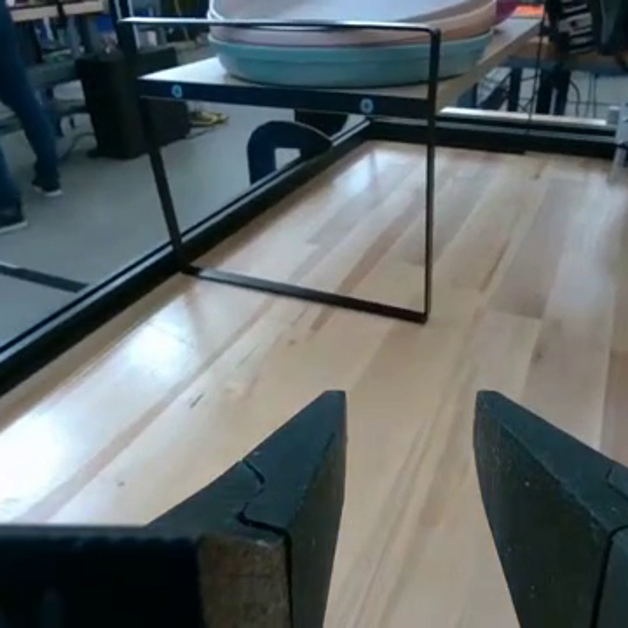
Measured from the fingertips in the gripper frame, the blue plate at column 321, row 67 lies 1.4 in left, 3.1 in up and 9.4 in forward.
